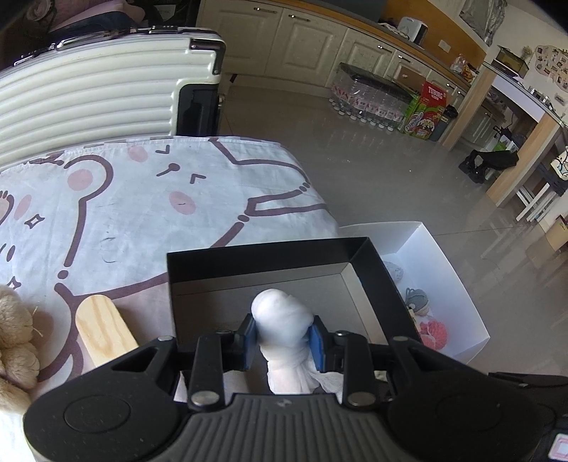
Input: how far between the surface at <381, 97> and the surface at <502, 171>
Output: Approximately 87.5 centimeters.
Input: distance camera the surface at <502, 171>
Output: Approximately 111.7 centimeters.
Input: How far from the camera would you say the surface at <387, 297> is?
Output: Approximately 24.8 centimeters.
